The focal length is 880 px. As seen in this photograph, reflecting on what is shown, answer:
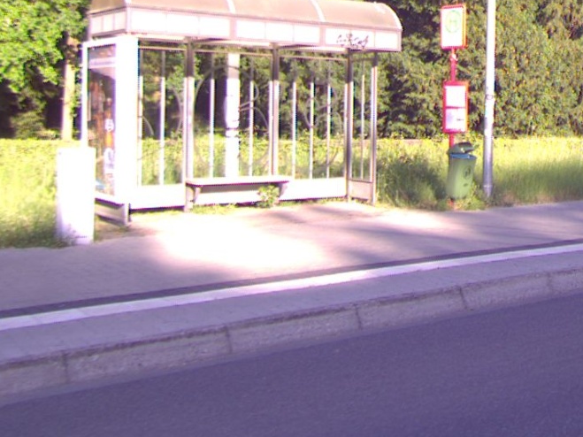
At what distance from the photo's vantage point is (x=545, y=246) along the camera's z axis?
876 cm

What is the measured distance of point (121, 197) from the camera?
1088cm

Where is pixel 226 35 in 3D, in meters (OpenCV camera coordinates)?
(-0.80, -2.21, 11.30)

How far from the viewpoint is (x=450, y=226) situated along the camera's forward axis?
34.7ft

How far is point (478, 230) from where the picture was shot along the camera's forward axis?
10189 millimetres

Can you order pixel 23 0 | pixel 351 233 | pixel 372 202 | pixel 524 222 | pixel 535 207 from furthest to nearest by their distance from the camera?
1. pixel 23 0
2. pixel 372 202
3. pixel 535 207
4. pixel 524 222
5. pixel 351 233

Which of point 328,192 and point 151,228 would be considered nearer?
point 151,228

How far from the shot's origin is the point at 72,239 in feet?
32.5

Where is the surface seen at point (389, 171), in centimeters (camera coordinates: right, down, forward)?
(161, -73, 1448)

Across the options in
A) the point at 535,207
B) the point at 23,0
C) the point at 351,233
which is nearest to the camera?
the point at 351,233

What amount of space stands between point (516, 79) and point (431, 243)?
2753 centimetres

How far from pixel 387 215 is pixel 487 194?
2218mm

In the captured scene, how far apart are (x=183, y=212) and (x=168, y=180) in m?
1.73

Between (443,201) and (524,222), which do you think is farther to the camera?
(443,201)

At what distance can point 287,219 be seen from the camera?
453 inches

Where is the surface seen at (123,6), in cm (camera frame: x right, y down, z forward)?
(-191, -238, 1066)

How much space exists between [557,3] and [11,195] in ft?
104

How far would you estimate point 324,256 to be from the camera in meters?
8.60

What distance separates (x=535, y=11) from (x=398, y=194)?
2906cm

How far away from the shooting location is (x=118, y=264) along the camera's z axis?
8412 millimetres

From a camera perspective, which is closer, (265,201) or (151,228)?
(151,228)

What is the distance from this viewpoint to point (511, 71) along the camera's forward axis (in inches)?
1374

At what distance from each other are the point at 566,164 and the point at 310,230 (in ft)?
23.0
